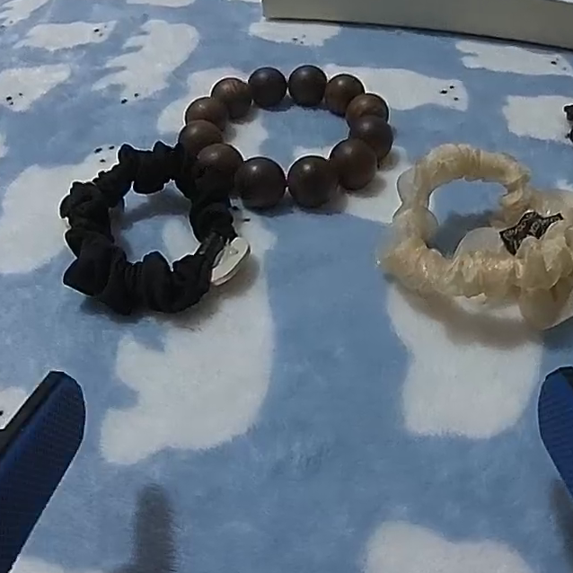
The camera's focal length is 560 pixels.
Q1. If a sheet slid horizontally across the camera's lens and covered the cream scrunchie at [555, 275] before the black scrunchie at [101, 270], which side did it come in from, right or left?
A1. right

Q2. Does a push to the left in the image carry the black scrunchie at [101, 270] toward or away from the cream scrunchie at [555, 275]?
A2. away from

